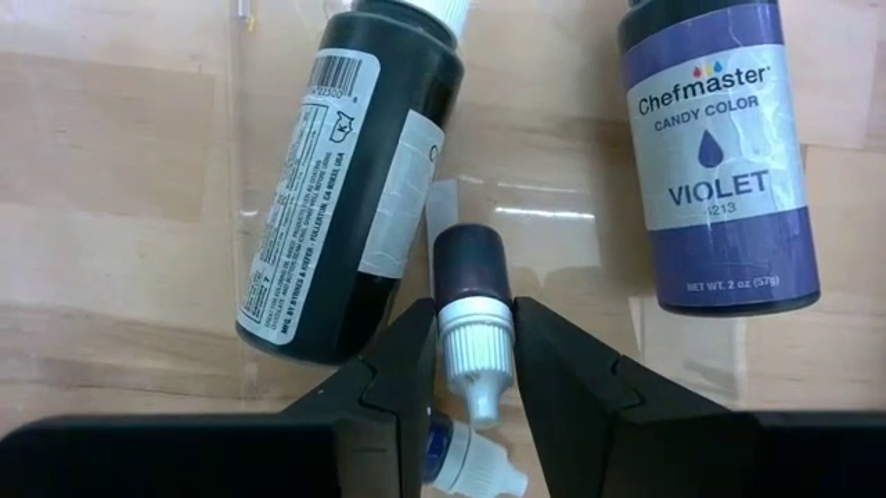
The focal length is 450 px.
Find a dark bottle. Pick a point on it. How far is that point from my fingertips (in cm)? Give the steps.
Where the fingertips would meet: pixel (483, 323), depth ≈ 10.9 cm
Dark bottle: pixel (353, 181), depth ≈ 9.0 cm
Forward = object depth − fingertip depth = 9.0 − 10.9 = -1.9 cm
Right of the fingertips ≈ -2.8 cm
Down from the fingertips ≈ -3.1 cm
Distance = √(forward² + right² + down²) = √((-1.9)² + (-2.8)² + (-3.1)²) = 4.6 cm
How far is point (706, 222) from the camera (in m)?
0.10
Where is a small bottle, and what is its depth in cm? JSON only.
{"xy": [471, 311], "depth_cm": 9.5}
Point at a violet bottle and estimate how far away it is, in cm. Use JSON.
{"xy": [716, 154], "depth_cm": 10.3}
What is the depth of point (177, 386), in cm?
13.2
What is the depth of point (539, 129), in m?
0.13
